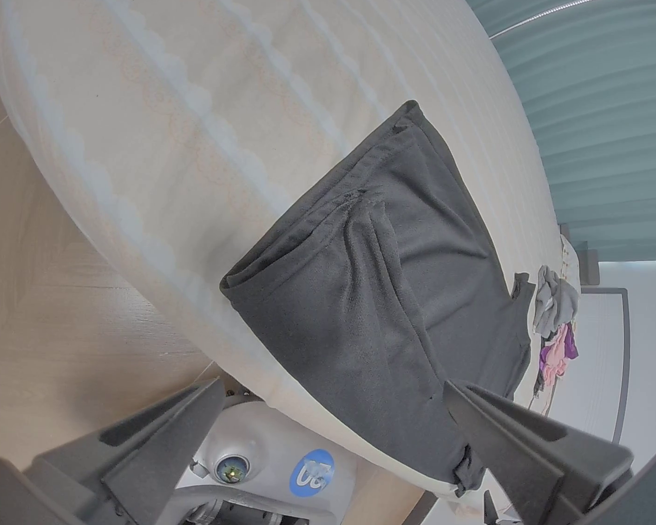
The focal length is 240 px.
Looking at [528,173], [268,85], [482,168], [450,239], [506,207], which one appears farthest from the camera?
[528,173]

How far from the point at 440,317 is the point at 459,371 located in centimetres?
10.0

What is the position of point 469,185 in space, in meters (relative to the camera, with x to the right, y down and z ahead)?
(0.208, -0.115, 0.314)

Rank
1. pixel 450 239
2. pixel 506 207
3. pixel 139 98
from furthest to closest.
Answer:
pixel 506 207, pixel 450 239, pixel 139 98

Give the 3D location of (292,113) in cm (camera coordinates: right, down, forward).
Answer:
(-2.7, -11.0, 16.1)

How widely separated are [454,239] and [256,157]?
0.23 m

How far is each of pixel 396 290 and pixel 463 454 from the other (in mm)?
341

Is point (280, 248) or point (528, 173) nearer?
point (280, 248)

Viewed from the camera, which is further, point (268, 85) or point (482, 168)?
point (482, 168)

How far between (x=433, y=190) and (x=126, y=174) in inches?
10.33

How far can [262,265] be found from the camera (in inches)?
5.66

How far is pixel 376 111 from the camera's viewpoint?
21.1cm

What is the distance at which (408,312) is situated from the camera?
0.680ft

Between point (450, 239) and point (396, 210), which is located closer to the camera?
point (396, 210)

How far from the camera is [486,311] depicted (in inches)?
12.57

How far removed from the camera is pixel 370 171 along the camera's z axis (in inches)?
7.60

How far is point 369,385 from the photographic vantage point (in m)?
0.18

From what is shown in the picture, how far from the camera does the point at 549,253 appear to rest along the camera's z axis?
30.27 inches

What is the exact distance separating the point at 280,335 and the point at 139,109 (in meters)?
0.16

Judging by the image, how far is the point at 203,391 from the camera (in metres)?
0.08

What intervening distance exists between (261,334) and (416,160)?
20.5 centimetres

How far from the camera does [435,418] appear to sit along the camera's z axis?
23.5cm

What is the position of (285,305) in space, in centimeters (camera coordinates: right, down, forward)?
(-2.7, 2.7, 14.8)
